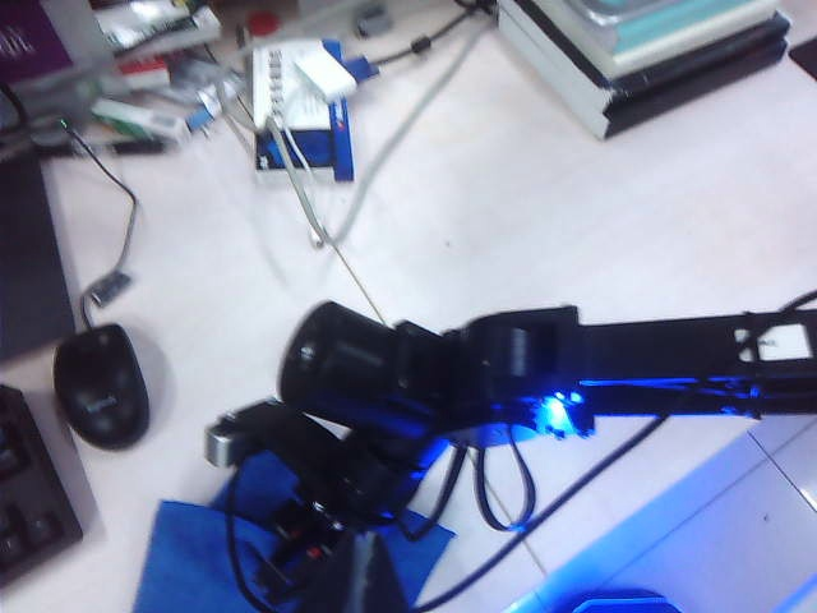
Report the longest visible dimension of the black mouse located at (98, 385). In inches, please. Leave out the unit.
4.1
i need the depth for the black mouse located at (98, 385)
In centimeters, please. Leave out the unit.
45.4
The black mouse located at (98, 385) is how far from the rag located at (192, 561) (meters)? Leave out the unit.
0.154
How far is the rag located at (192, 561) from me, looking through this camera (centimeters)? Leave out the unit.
41.1
